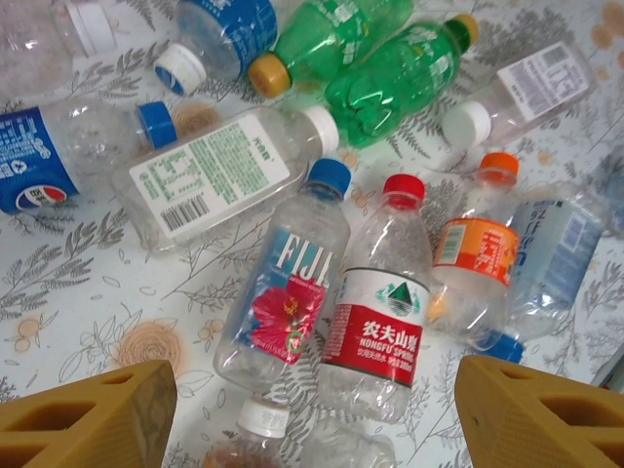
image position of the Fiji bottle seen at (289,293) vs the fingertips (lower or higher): Higher
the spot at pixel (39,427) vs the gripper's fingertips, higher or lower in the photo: Lower
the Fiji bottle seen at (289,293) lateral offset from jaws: Left by 15 millimeters
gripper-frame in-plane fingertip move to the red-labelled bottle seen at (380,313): Right by 42 millimeters, down by 75 millimeters
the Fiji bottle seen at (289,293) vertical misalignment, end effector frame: Down by 62 millimeters
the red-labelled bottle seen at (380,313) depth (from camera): 239 millimeters
